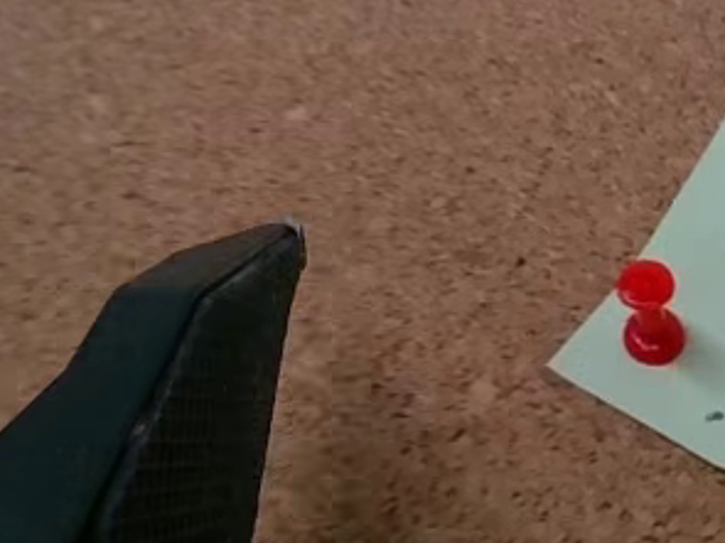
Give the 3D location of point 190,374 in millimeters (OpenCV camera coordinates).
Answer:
(-12, 7, 77)

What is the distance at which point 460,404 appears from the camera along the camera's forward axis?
0.383 ft

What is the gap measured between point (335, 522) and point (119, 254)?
5.5 centimetres

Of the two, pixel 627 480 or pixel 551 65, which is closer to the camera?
pixel 627 480

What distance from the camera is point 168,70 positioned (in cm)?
17.3

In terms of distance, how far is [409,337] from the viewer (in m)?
0.125

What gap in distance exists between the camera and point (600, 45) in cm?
15.5

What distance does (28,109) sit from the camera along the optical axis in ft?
0.565

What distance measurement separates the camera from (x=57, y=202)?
155mm

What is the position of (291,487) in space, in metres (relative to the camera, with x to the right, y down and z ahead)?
(-0.007, 0.024, 0.115)

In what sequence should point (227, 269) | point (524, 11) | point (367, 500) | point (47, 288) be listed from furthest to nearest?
point (524, 11), point (47, 288), point (367, 500), point (227, 269)

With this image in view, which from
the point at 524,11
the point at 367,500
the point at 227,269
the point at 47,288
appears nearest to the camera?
the point at 227,269

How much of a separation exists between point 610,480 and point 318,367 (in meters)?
0.039

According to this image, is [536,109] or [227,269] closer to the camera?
[227,269]

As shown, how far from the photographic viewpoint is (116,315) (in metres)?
0.080

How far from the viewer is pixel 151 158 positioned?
157 millimetres

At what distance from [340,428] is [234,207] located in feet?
0.140

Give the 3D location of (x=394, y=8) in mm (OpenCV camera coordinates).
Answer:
(6, -47, 172)

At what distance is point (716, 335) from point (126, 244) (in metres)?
0.083

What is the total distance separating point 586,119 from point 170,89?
71 millimetres

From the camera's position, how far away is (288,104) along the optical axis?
0.525ft

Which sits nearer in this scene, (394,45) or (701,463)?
(701,463)

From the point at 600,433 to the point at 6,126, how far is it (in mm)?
113
